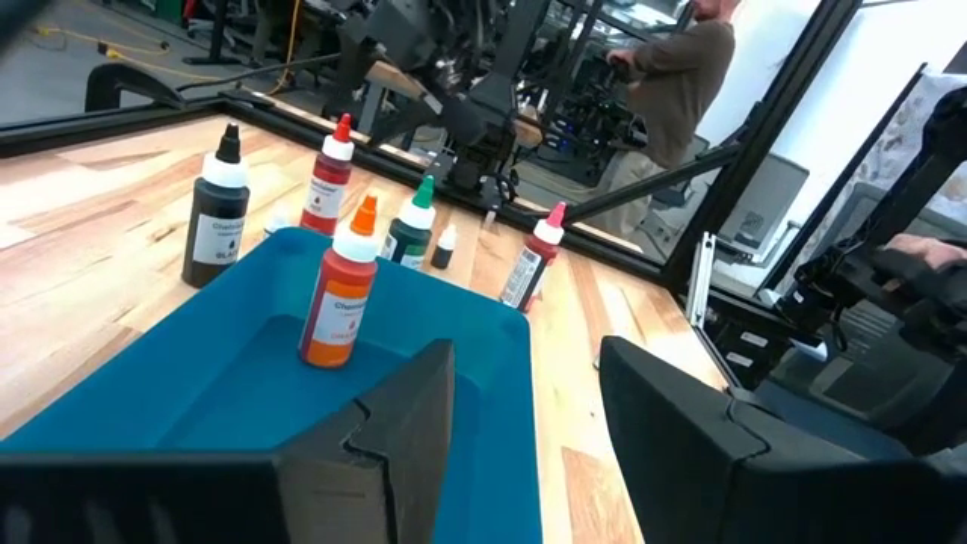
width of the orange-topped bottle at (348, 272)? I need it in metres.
0.032
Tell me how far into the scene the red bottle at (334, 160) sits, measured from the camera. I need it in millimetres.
451
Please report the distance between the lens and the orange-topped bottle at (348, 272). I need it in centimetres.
29.8
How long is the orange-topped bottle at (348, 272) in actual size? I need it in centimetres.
11.8
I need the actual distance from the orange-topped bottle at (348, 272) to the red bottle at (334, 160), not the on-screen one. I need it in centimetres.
19.4
